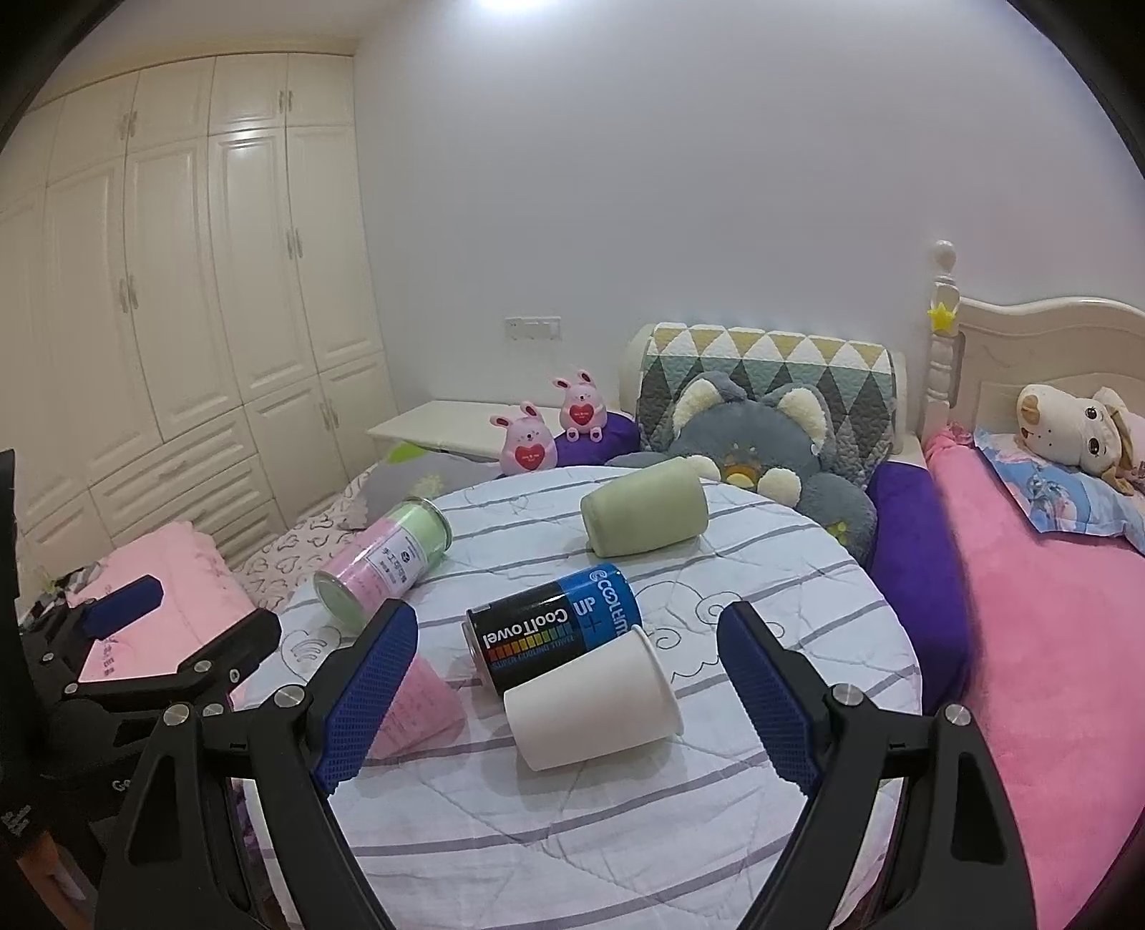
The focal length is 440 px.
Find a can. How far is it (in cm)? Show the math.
Position in the image: (519, 637)
Edge pixels: (472, 656), (635, 598)
Size in the image = sqrt((635 - 472)**2 + (656 - 598)**2) = 173 px
Actual size ~ 11.2 cm
Distance = focal length * actual size / size in the image = 440 * 11.2 / 173 = 28.5 cm
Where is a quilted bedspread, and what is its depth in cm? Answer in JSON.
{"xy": [670, 834], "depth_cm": 17.7}
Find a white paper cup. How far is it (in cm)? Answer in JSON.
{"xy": [606, 702], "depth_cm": 21.1}
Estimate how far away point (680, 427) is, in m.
1.001
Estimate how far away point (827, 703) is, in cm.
6.9
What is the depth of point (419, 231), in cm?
156.2
